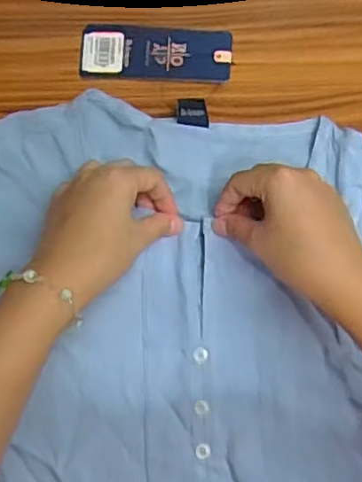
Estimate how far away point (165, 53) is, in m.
0.513
